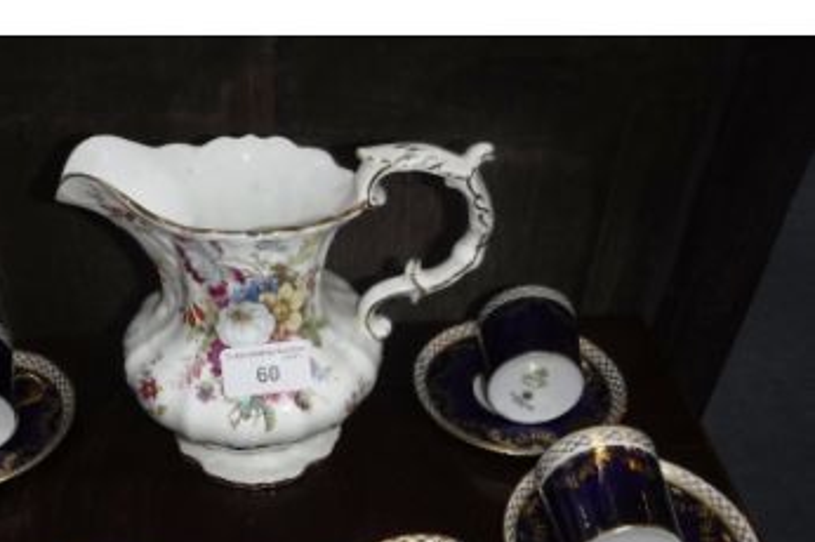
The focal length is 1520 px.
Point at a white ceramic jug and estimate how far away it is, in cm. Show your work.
Position in the image: (260, 288)
Opposite edges: (236, 481), (279, 137)
Size in pixels = sqrt((279 - 236)^2 + (481 - 137)^2) = 347 px
Actual size: about 15.1 cm
Depth = focal length * actual size / size in pixels = 1520 * 15.1 / 347 = 66.1 cm
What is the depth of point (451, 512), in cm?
71.0
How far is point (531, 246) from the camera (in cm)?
82.2
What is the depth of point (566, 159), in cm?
78.0
